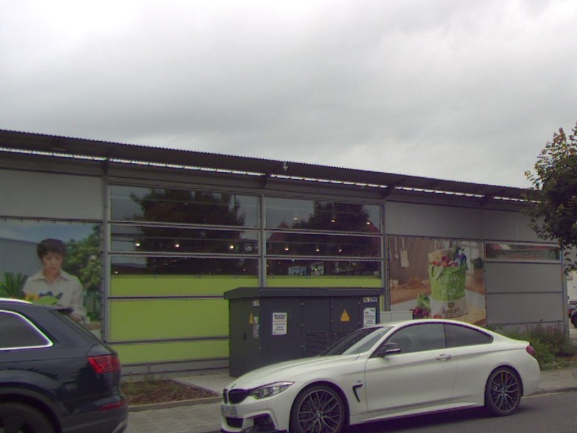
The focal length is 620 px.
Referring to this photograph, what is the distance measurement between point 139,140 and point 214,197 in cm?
565

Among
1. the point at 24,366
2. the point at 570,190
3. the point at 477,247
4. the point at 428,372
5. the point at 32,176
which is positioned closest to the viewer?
the point at 24,366

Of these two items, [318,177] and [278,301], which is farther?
[318,177]

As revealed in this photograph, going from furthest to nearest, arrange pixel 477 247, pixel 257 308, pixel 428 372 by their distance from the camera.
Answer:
pixel 477 247 → pixel 257 308 → pixel 428 372

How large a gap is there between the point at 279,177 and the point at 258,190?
709 millimetres

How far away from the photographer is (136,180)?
15.9m

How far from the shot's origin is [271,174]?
17075mm

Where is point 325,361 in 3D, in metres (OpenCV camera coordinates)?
(0.44, 1.63, 7.32)

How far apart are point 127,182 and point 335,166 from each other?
203 inches

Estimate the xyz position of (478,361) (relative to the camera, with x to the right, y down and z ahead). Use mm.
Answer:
(2547, 1878, 8023)

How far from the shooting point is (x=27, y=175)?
49.8ft

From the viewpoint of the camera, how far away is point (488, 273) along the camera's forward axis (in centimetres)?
1973

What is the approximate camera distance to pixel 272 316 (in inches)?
512

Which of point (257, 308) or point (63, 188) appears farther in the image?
point (63, 188)

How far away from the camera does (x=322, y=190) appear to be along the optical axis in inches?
696

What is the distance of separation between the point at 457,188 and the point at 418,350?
12.6 meters

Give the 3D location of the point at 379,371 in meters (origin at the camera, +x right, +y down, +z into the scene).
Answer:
(1.10, 1.81, 7.41)

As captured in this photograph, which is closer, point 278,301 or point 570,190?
point 278,301

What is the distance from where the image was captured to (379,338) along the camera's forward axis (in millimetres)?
7810

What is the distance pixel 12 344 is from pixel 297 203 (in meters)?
12.8

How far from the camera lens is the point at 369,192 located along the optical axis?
18300 millimetres

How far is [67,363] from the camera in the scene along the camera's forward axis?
20.2 ft

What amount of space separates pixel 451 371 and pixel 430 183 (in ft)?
34.7
